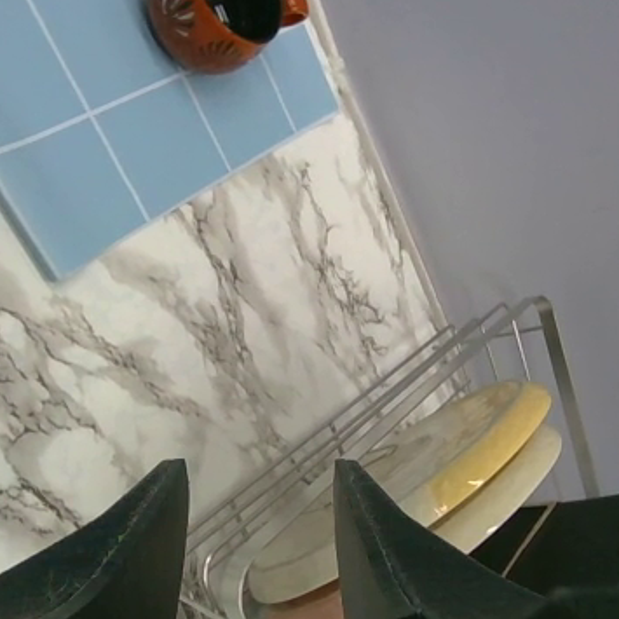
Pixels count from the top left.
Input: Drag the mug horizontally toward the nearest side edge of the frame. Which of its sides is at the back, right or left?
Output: Right.
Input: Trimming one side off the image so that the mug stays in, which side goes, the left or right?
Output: Right.
